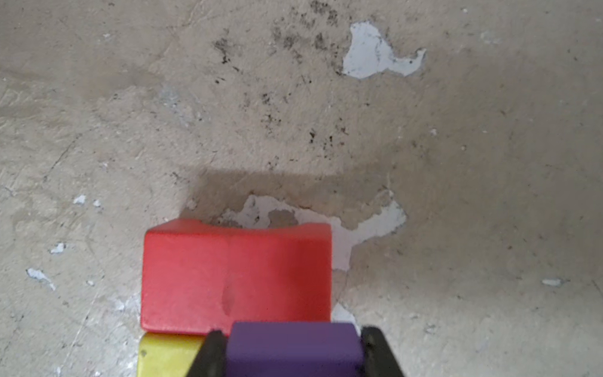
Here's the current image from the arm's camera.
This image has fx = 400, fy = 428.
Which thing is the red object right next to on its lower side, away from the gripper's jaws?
The red object is next to a yellow block.

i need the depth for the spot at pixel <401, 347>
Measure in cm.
16.0 cm

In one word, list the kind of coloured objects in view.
Blocks

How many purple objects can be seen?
One purple object

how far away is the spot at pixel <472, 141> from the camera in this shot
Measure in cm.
15.4 cm

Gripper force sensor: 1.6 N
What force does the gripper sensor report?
The gripper sensor reports a force of 1.6 N.

